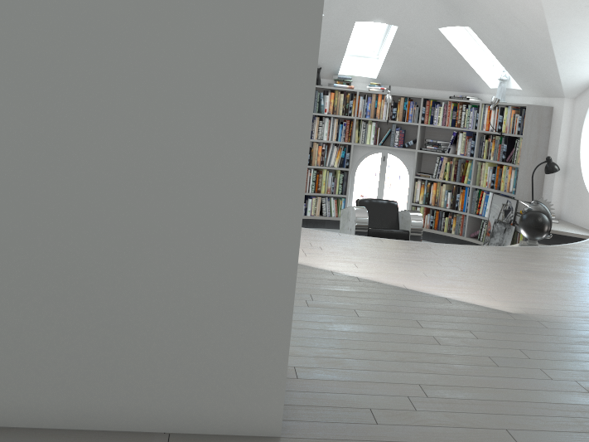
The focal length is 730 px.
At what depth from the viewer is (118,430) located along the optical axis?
96.6 inches

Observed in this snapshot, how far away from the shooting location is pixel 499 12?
25.1 feet

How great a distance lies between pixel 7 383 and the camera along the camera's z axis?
239 centimetres

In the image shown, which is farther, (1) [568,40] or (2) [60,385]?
(1) [568,40]

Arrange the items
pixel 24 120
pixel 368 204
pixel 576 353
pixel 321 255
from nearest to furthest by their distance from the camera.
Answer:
pixel 24 120
pixel 576 353
pixel 321 255
pixel 368 204

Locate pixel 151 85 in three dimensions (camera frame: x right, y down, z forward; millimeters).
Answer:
(-446, -420, 2276)

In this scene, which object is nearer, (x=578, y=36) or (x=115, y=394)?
(x=115, y=394)

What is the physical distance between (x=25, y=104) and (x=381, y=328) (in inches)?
86.8

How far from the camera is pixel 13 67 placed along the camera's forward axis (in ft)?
7.31

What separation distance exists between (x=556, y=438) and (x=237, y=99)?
1.67m

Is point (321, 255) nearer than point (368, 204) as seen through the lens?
Yes

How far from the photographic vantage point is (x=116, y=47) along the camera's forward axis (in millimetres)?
2246

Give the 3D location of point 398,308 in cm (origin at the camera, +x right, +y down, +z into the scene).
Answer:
(59, 50, 421)

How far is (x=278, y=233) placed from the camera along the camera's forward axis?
2.40m

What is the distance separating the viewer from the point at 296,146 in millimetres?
2351

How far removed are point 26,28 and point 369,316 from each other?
243 cm

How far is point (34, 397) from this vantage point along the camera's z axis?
7.90 ft

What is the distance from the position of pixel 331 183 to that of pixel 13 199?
8.51 m

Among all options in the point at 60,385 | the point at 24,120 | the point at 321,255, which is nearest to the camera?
the point at 24,120

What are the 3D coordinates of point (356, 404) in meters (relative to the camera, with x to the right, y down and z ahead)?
(0.24, 0.69, 2.84)

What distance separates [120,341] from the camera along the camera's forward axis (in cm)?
241

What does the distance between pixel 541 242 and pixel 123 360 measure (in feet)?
21.3

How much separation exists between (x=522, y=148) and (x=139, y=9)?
24.8ft
